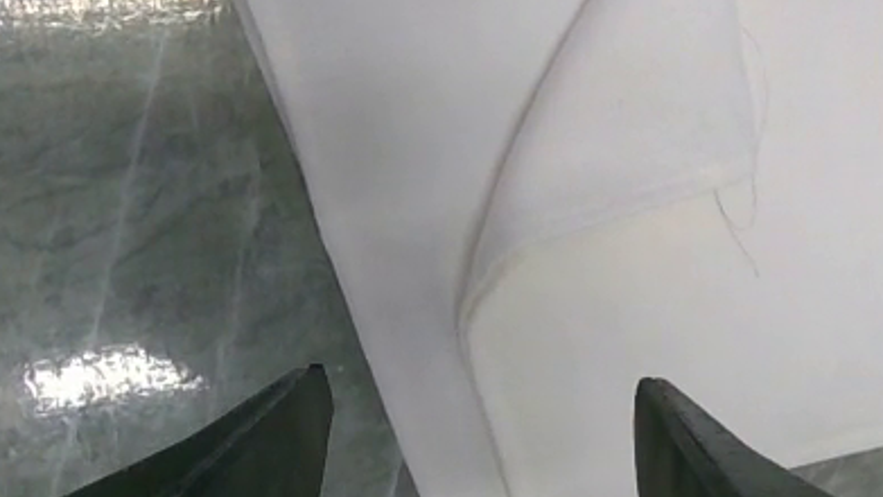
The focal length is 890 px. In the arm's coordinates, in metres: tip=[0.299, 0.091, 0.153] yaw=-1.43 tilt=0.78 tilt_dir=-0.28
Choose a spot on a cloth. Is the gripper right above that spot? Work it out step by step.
Cloth: pixel (624, 105)
Where the gripper would land: (328, 269)
Error right in the picture: about 0.103 m
Error up in the picture: about 0.053 m
Picture right, in the arm's axes = (cos(yaw), sin(yaw)) = (cos(-1.43), sin(-1.43)) = (0.140, -0.990)
Picture up, in the arm's axes = (-sin(yaw), cos(yaw)) = (0.990, 0.140)
Move = error right * picture right + error up * picture up = 0.103 * (0.140, -0.990) + 0.053 * (0.990, 0.140) = (0.067, -0.095) m
Goal = tip + move = (0.299, 0.091) + (0.067, -0.095) = (0.366, -0.004) m
Length of the move = sqrt(0.067^2 + (-0.095)^2) = 0.116 m
Lined up (within 0.02 m)? 0.116 >= 0.02, so no
